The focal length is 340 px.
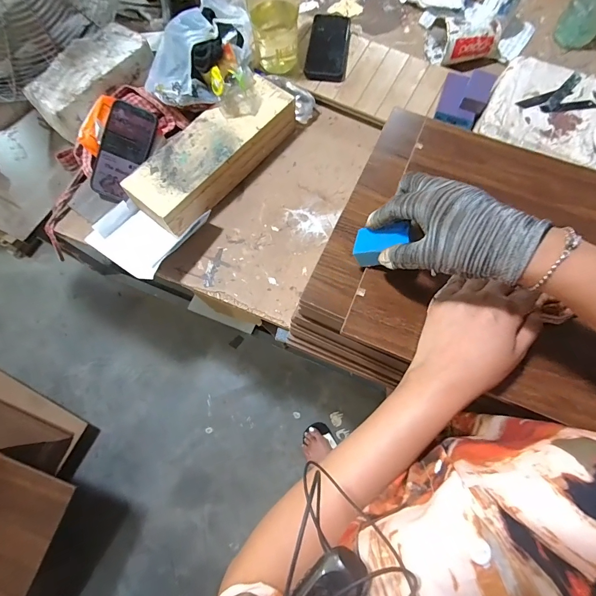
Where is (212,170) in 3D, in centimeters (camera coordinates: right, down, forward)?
(-14.8, -22.0, 58.9)

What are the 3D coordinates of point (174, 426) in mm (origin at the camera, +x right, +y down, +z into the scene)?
(-494, 516, 1367)

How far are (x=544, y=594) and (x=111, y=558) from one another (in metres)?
1.55

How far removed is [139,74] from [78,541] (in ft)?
5.01

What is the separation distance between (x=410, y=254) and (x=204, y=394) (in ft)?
4.17

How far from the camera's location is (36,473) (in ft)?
2.90

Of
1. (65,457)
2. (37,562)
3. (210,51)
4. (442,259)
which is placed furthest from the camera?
(65,457)

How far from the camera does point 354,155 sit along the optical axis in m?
0.70

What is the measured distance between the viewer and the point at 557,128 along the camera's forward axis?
0.58m

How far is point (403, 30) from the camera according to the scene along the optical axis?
0.80 metres

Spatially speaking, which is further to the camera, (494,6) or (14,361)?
(14,361)

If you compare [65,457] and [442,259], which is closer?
[442,259]

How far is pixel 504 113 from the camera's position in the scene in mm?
592

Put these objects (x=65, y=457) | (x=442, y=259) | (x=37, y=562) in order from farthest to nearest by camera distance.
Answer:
1. (x=65, y=457)
2. (x=37, y=562)
3. (x=442, y=259)

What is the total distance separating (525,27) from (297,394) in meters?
1.28

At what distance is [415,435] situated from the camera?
286 millimetres

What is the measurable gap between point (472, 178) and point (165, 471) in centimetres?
141.2

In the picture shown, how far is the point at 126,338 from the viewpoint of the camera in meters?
1.49

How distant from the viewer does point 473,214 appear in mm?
271

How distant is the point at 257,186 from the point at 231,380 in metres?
0.94

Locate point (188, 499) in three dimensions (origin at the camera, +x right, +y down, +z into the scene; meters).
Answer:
(-0.418, 0.766, 1.302)

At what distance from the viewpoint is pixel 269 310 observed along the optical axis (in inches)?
22.72

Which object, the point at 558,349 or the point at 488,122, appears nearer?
the point at 558,349
